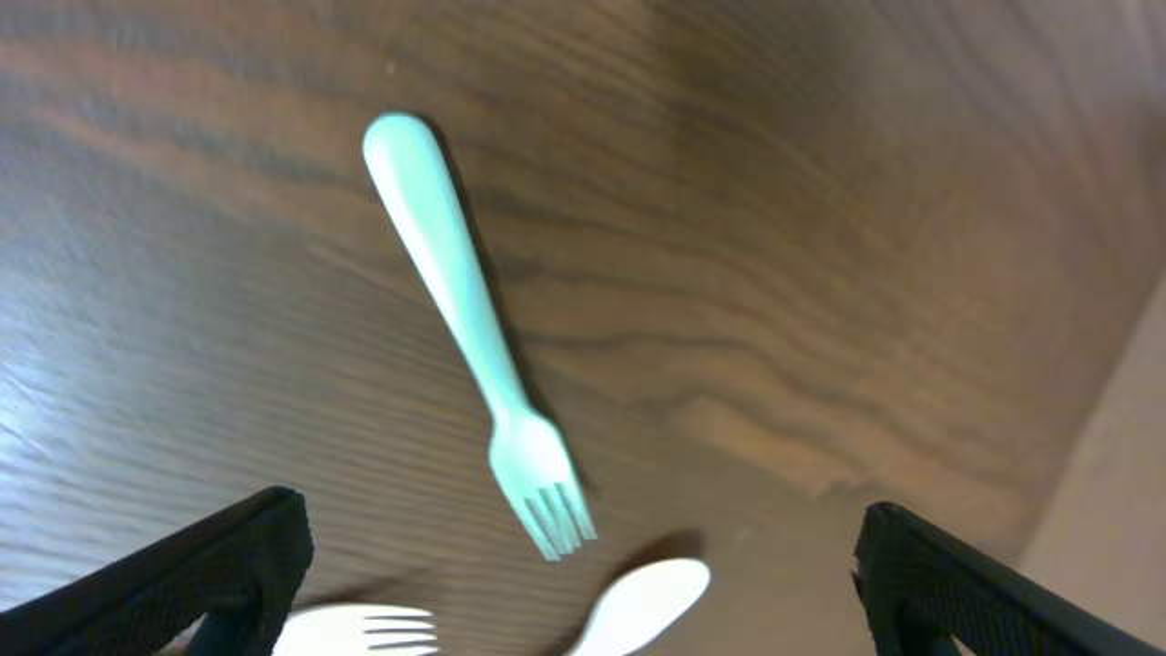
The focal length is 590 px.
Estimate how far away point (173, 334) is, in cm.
17.0
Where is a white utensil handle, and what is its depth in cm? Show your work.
Location: (403, 152)
Endpoints: (388, 115), (504, 416)
Span in the image = sqrt((504 - 388)^2 + (416 - 115)^2) = 323 px
True span ≈ 10.4 cm
Depth = focal length * true span / span in the image = 590 * 10.4 / 323 = 19.0 cm
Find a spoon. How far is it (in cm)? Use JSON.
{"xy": [653, 593], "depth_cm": 24.7}
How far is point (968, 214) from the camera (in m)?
0.28
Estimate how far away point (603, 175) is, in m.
0.21
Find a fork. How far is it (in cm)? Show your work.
Location: (532, 467)
Endpoints: (388, 115), (567, 552)
Span in the image = sqrt((567 - 388)^2 + (552 - 115)^2) = 472 px
True span ≈ 17.0 cm
Depth = focal length * true span / span in the image = 590 * 17.0 / 472 = 21.2 cm
